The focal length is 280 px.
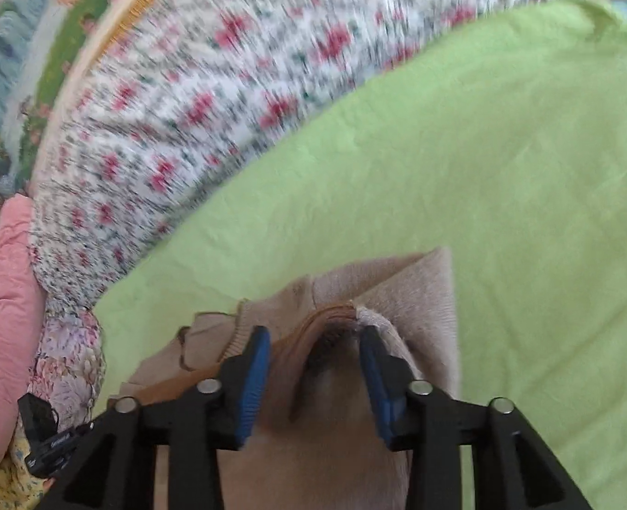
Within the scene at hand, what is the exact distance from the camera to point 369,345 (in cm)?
10.4

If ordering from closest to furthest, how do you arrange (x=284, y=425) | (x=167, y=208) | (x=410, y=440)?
(x=410, y=440) < (x=284, y=425) < (x=167, y=208)

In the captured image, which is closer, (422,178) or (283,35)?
(422,178)

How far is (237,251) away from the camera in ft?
1.181

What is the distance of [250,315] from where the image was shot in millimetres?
275

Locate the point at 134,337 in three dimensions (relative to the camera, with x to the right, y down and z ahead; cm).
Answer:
(-35.5, 16.1, 47.1)

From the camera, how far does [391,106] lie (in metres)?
0.285

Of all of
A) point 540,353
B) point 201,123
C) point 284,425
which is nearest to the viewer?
point 540,353

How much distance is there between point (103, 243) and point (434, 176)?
1.851ft

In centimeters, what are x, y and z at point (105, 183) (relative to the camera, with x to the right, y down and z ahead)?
(-33.3, -11.8, 35.9)

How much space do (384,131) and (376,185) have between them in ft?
0.253

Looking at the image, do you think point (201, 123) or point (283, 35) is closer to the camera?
point (283, 35)

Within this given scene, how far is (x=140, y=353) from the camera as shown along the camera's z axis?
0.438 m

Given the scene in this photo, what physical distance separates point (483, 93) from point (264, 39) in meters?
0.259

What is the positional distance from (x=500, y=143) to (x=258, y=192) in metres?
0.280

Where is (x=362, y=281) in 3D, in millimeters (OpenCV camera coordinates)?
(32, 17, 184)

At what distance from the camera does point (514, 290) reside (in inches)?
5.08

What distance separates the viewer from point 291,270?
11.55 inches

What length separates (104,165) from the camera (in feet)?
1.118

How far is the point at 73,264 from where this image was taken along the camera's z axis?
48.9 centimetres

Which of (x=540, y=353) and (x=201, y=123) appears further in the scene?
(x=201, y=123)

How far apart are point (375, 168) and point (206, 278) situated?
0.268 metres

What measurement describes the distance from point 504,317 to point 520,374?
1.34 inches
